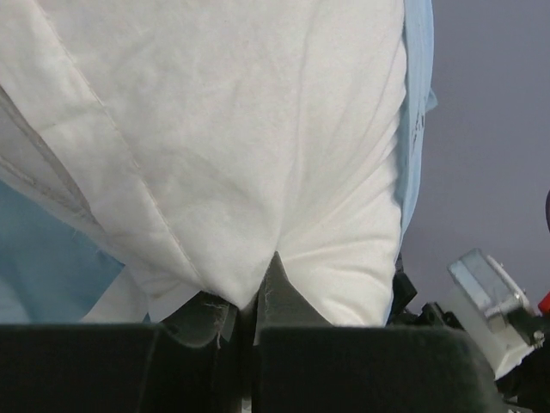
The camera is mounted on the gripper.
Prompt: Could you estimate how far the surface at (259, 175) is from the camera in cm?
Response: approximately 11.4 centimeters

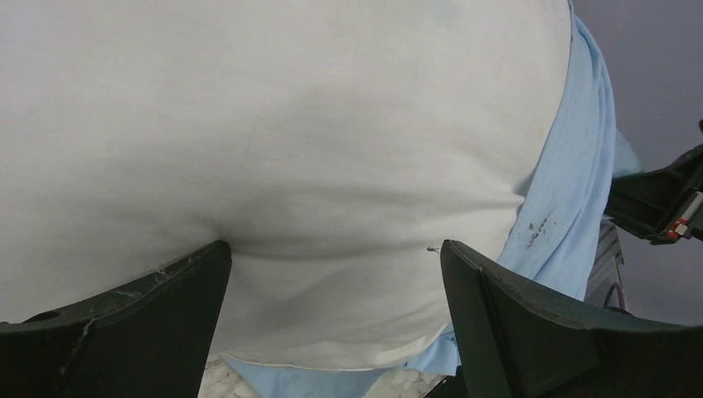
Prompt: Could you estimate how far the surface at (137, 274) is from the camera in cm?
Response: approximately 13.1 centimeters

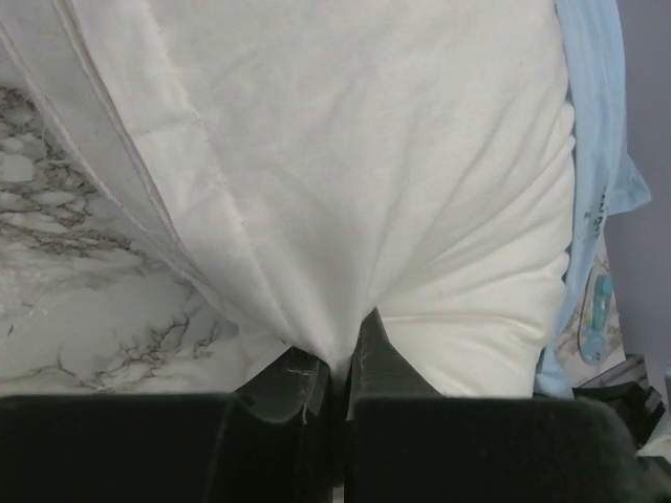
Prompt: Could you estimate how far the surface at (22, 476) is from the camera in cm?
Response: approximately 3.2 centimeters

